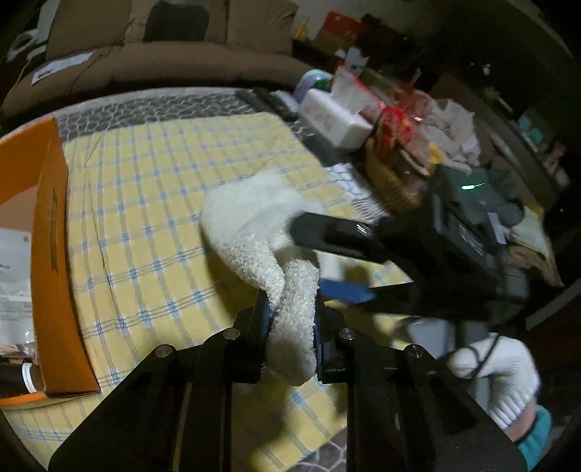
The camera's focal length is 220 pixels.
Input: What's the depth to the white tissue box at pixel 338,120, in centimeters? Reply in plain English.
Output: Estimated at 44 centimeters.
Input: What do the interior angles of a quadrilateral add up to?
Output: The interior angles of a quadrilateral add up to 360 degrees.
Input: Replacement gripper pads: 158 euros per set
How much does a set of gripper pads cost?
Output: 158 euros
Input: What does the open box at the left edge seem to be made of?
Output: Brown cardboard
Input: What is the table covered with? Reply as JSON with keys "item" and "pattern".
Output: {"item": "cloth", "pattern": "checked"}
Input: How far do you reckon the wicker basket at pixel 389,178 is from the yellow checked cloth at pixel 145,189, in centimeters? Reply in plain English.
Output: Straight line: 40 centimeters.
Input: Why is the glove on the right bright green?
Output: The glove on the right is white, not bright green.
